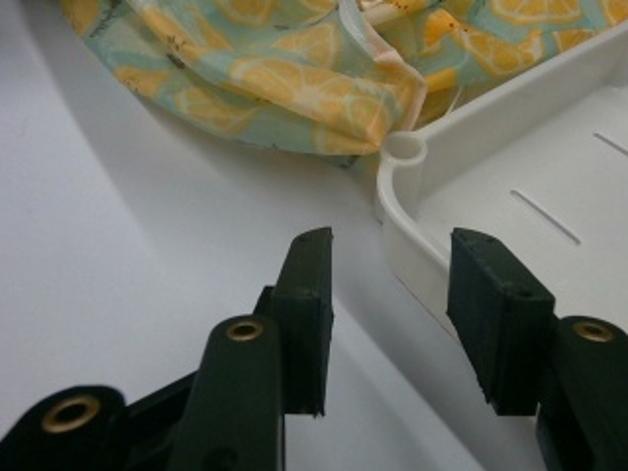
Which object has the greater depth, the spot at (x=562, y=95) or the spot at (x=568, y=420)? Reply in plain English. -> Out of the spot at (x=562, y=95) and the spot at (x=568, y=420), the one further from the camera is the spot at (x=562, y=95).
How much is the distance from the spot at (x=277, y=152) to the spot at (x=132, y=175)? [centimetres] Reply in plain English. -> The vector from the spot at (x=277, y=152) to the spot at (x=132, y=175) has a length of 6.7 cm.
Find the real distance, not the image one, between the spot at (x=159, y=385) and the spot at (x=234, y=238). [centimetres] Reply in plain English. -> The direct distance between the spot at (x=159, y=385) and the spot at (x=234, y=238) works out to 6.2 cm.
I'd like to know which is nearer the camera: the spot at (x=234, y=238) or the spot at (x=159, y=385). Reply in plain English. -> Between the spot at (x=234, y=238) and the spot at (x=159, y=385), the one that comes first in depth is the spot at (x=159, y=385).
